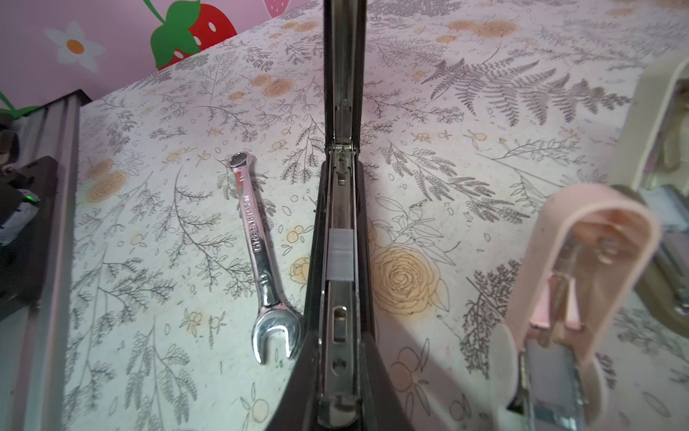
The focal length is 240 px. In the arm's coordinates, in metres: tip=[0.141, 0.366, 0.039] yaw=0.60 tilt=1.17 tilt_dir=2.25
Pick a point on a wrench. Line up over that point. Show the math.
Wrench: pixel (276, 318)
Going straight down, the gripper lands at: (337, 347)
Error right in the image ≈ -0.037 m
Error up in the image ≈ 0.020 m
Image right, in the arm's axes = (cos(yaw), sin(yaw)) = (cos(0.60), sin(0.60)) = (0.825, 0.565)
Image up, in the arm's axes = (-sin(yaw), cos(yaw)) = (-0.565, 0.825)
Move = error right · image right + error up · image up = -0.037 · (0.825, 0.565) + 0.020 · (-0.565, 0.825) = (-0.042, -0.004) m
Target = tip + move = (0.141, 0.366) + (-0.042, -0.004) = (0.099, 0.362) m
Distance to move = √((-0.042)² + (-0.004)²) = 0.042 m
Already lined up (within 0.02 m)? 0.042 ≥ 0.02, so no
